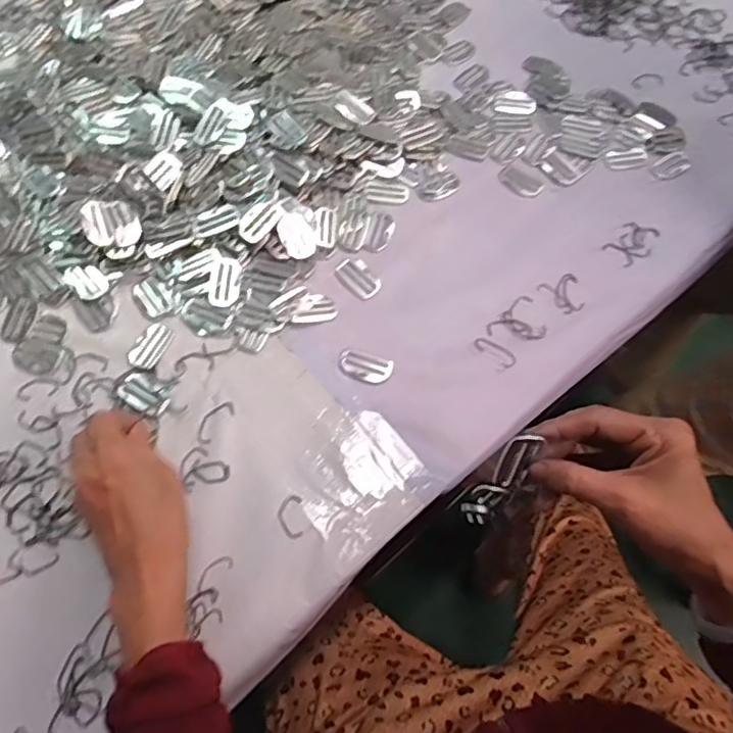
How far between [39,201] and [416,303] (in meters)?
0.388

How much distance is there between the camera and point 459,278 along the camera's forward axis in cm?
60.5

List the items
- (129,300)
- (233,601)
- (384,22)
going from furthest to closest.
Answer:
(384,22) > (129,300) > (233,601)

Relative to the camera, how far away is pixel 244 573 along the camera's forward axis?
19.02 inches

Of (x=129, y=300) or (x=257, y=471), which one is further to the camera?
(x=129, y=300)

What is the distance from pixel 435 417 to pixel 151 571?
0.867ft

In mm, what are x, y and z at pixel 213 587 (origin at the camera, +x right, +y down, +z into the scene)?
(-119, 172, 477)

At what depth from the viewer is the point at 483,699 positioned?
1.653ft

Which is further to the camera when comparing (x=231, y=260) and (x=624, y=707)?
(x=231, y=260)

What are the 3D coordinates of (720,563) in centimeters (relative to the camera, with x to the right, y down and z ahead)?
(19.5, 10.8, 33.8)

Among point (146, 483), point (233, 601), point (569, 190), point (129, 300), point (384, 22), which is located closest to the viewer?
point (146, 483)

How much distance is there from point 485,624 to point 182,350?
2.891ft

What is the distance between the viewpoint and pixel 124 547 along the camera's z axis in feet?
1.245

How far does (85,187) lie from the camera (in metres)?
0.605

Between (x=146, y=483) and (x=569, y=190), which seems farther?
(x=569, y=190)

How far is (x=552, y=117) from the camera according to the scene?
69.3 cm

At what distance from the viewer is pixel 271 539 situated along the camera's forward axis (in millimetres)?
495

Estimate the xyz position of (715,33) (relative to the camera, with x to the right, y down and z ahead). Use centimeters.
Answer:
(43.1, -41.3, 75.9)

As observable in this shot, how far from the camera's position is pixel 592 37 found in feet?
2.484

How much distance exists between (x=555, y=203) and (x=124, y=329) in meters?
0.451

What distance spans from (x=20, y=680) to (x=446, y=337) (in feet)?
1.427

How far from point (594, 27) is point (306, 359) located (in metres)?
0.576

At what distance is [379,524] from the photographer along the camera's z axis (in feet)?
1.655
